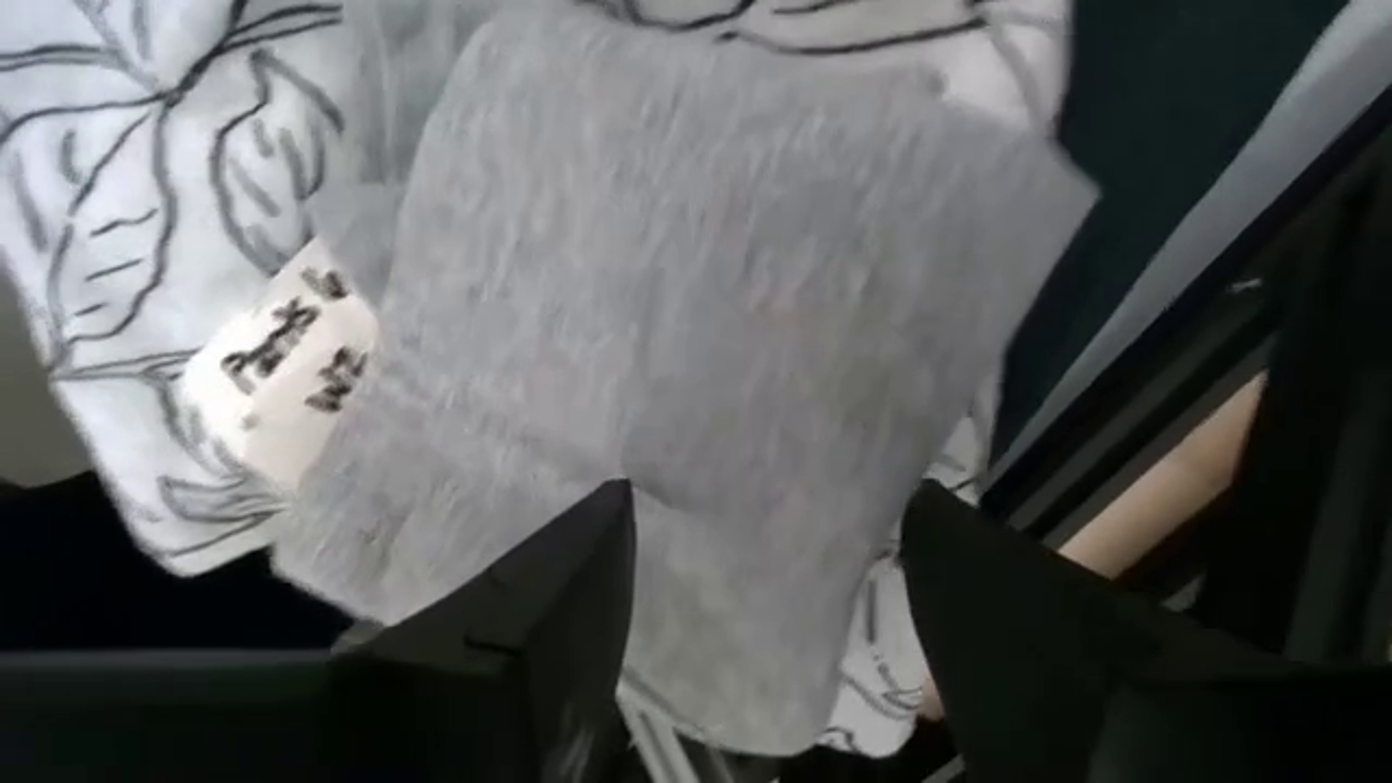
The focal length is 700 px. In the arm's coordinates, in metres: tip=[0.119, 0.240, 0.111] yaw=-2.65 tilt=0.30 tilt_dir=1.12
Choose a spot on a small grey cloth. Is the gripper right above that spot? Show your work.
Small grey cloth: at (697, 327)
Where the gripper would land: (776, 463)
Offset right in the picture ≈ -0.016 m
Offset up in the picture ≈ 0.021 m
Picture right, in the arm's axes = (cos(yaw), sin(yaw)) = (cos(-2.65), sin(-2.65)) = (-0.882, -0.472)
Picture up, in the arm's axes = (-sin(yaw), cos(yaw)) = (0.472, -0.882)
Move = offset right × picture right + offset up × picture up = -0.016 × (-0.882, -0.472) + 0.021 × (0.472, -0.882) = (0.024, -0.011) m
New position = tip + move = (0.119, 0.240) + (0.024, -0.011) = (0.143, 0.229) m
Distance to move = √(0.024² + (-0.011)²) = 0.026 m
Lined up (within 0.02 m)? 0.026 ≥ 0.02, so no
